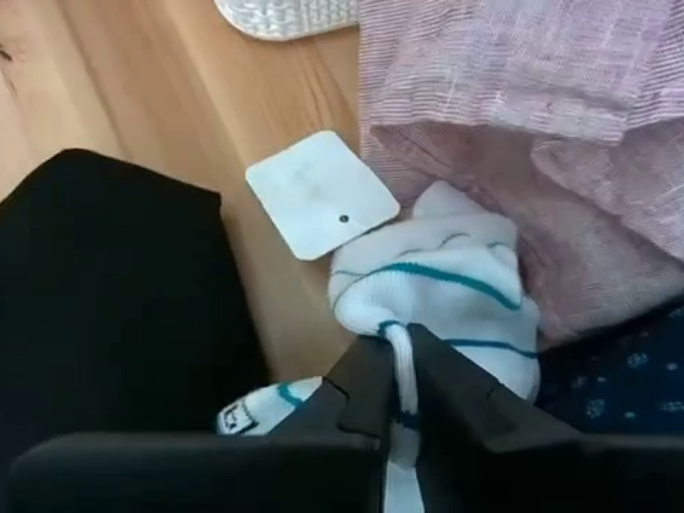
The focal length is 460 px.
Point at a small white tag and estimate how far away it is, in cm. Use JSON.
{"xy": [321, 193], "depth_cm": 14.7}
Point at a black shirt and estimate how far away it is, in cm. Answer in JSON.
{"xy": [64, 314], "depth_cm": 13.8}
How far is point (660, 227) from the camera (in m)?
0.108
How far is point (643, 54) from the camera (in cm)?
9.5
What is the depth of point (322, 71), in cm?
16.8
